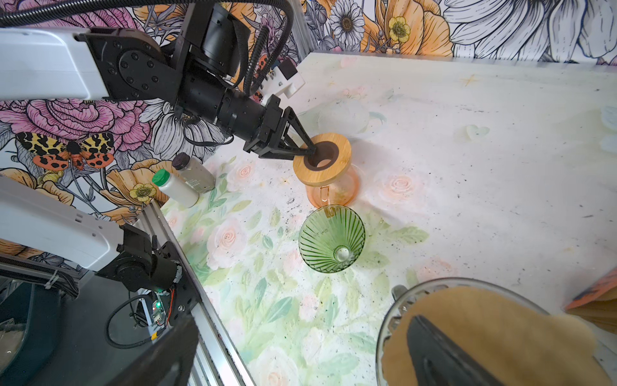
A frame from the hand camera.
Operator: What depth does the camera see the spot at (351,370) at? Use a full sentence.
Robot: The estimated depth of the spot at (351,370) from the camera is 28.6 centimeters.
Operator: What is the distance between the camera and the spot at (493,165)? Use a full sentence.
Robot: The estimated depth of the spot at (493,165) from the camera is 34.5 centimeters.
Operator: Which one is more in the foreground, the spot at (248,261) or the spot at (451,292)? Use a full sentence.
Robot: Weighing the spot at (248,261) against the spot at (451,292) for camera distance, the nearer is the spot at (451,292).
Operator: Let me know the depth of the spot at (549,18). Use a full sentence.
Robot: The spot at (549,18) sits 38.1 centimeters from the camera.
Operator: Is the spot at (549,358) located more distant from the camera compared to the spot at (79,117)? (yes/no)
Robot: no
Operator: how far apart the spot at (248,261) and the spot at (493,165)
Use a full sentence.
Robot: The 3D distance between the spot at (248,261) and the spot at (493,165) comes to 45.4 centimeters.
